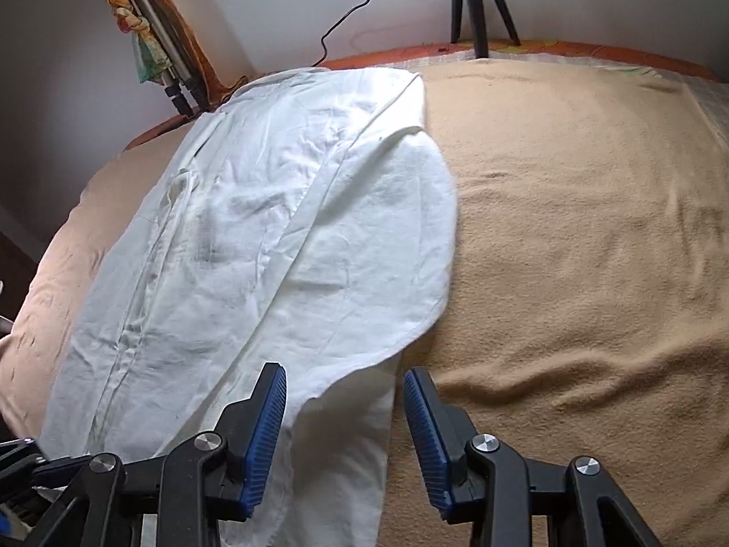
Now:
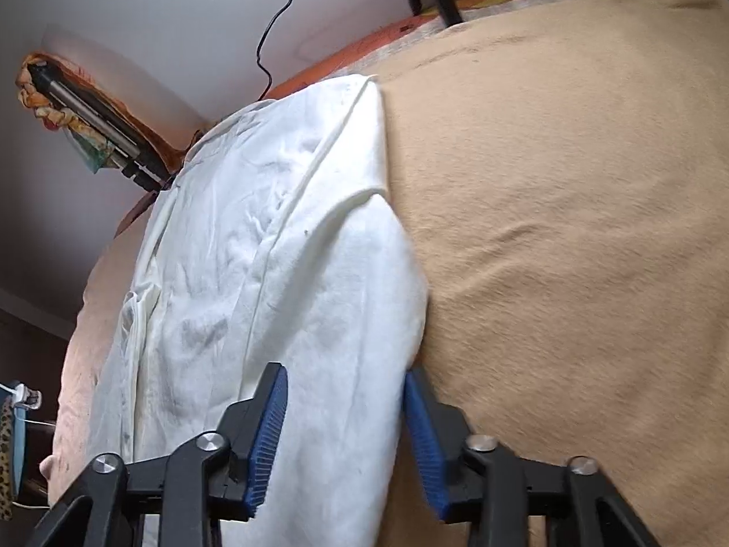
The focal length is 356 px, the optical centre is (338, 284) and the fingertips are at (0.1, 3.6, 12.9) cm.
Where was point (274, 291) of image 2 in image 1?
[336, 187]
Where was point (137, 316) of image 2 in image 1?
[188, 186]
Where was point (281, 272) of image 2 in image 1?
[343, 178]
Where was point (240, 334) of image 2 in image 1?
[296, 207]
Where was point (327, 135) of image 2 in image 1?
[382, 102]
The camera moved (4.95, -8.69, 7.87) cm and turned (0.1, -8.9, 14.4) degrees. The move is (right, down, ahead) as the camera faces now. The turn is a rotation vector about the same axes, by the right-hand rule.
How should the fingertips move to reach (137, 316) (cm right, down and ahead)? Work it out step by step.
In image 1: (188, 186)
Lens distortion: too large to triangulate
Depth ~ 27.4 cm
Right of the camera ~ -17.6 cm
Down from the camera ~ 2.8 cm
From the fingertips = (right, down, depth) - fingertips = (-17.6, 2.8, 27.4) - (0.1, 3.6, 12.9) = (-17.7, -0.8, 14.5) cm
Between the fingers? no
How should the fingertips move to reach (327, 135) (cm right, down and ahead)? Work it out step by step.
In image 1: (382, 102)
Lens distortion: large, but it has little effect on this depth
Without the rotation = (382, 102) rotated by (-0.1, 8.9, -14.4) degrees = (391, 87)
Shift in x = 391 - 327 = 64 px
Pixels from centre = 391 - 338 = 53 px
Depth = (focal length * move right - pixels from centre * move ahead) / shift = (356 * 4.95 - 53 * 7.87) / 64 = (1762.2 - 417.11) / 64 = 1345.09 / 64 = 21.0 cm
Right of the camera ~ -0.7 cm
Down from the camera ~ -9.3 cm
From the fingertips = (right, down, depth) - fingertips = (-0.7, -9.3, 21.0) - (0.1, 3.6, 12.9) = (-0.8, -12.9, 8.1) cm
Between the fingers? no
